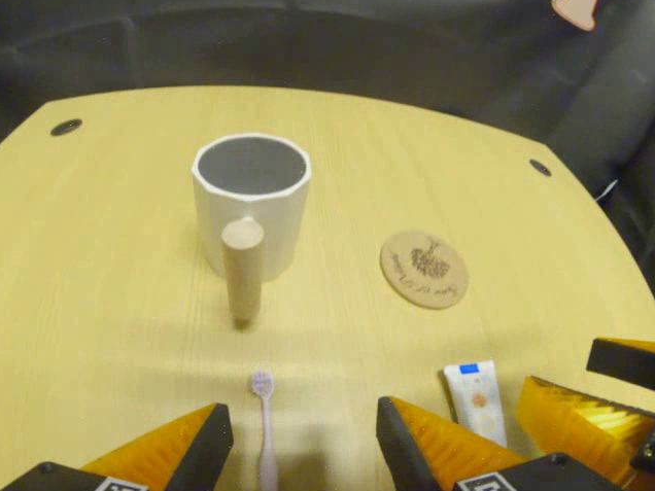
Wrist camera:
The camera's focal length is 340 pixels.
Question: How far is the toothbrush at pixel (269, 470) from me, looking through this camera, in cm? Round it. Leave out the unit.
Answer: 17

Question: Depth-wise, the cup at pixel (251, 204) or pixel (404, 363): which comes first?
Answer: cup at pixel (251, 204)

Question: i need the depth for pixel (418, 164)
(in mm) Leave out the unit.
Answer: 469

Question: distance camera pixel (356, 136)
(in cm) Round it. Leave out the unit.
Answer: 48

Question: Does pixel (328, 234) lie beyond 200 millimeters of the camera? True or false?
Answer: true

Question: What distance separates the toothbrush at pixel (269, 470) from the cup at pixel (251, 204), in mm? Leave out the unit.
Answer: 204

